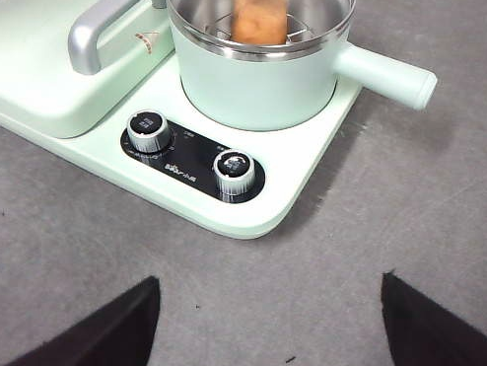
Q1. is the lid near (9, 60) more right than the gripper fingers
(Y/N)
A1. N

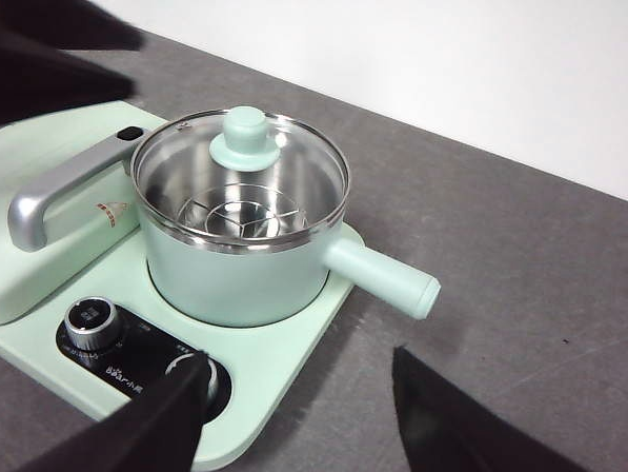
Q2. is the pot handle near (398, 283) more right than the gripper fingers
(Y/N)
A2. Y

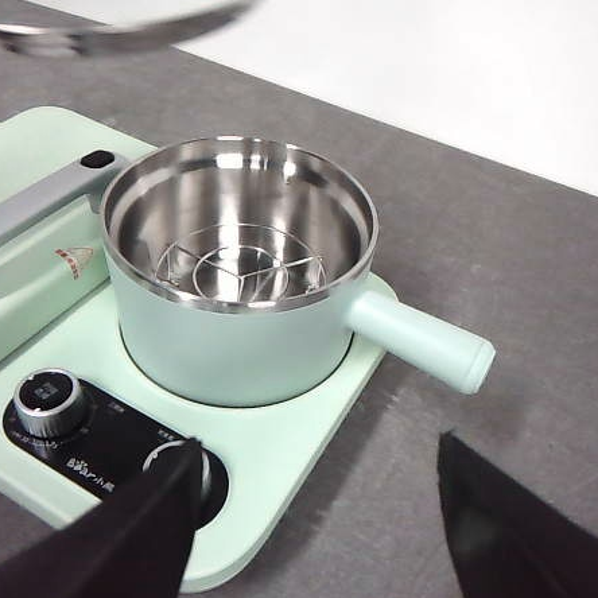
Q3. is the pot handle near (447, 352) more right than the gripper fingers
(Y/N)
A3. Y

